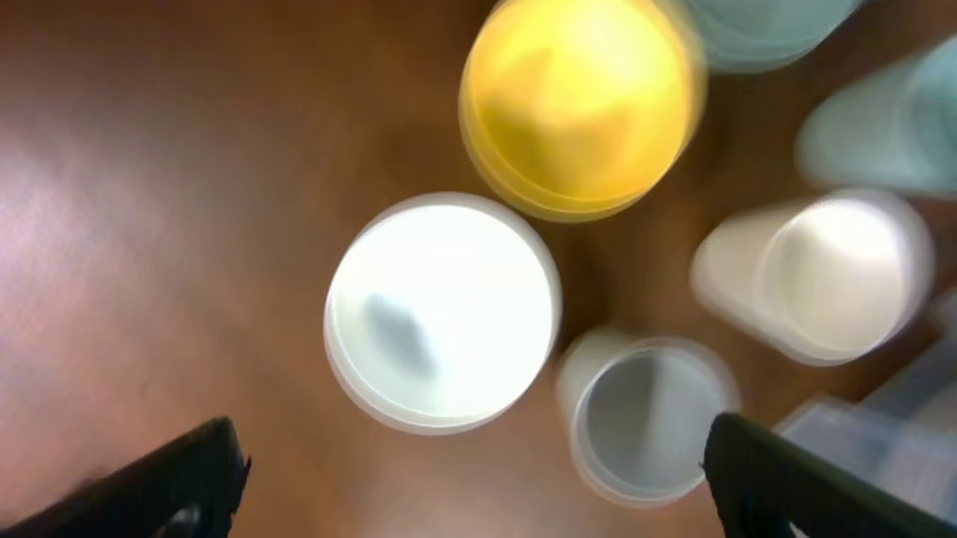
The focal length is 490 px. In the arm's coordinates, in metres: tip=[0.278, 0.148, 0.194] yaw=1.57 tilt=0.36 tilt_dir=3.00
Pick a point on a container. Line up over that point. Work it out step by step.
Container: pixel (443, 304)
Going straight down, the gripper lands at: (460, 292)
Gap right in the picture ≈ -0.011 m
Gap up in the picture ≈ -0.007 m
Picture right, in the arm's axes = (cos(yaw), sin(yaw)) = (cos(1.57), sin(1.57)) = (0.001, 1.000)
Picture up, in the arm's axes = (-sin(yaw), cos(yaw)) = (-1.000, 0.001)
Move = gap right × picture right + gap up × picture up = -0.011 × (0.001, 1.000) + (-0.007) × (-1.000, 0.001) = (0.007, -0.011) m
Target = tip + move = (0.278, 0.148) + (0.007, -0.011) = (0.285, 0.137) m
Distance to move = √(0.007² + (-0.011)²) = 0.013 m
Lined up already (within 0.02 m)? 0.013 < 0.02, so yes
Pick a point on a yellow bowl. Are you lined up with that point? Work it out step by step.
Yellow bowl: pixel (583, 91)
Going straight down, the gripper lands at: (460, 292)
Gap right in the picture ≈ 0.073 m
Gap up in the picture ≈ 0.120 m
Picture right, in the arm's axes = (cos(yaw), sin(yaw)) = (cos(1.57), sin(1.57)) = (0.001, 1.000)
Picture up, in the arm's axes = (-sin(yaw), cos(yaw)) = (-1.000, 0.001)
Move = gap right × picture right + gap up × picture up = 0.073 × (0.001, 1.000) + 0.120 × (-1.000, 0.001) = (-0.120, 0.073) m
Target = tip + move = (0.278, 0.148) + (-0.120, 0.073) = (0.158, 0.221) m
Distance to move = √((-0.120)² + 0.073²) = 0.140 m
Lined up (within 0.02 m)? 0.140 ≥ 0.02, so no
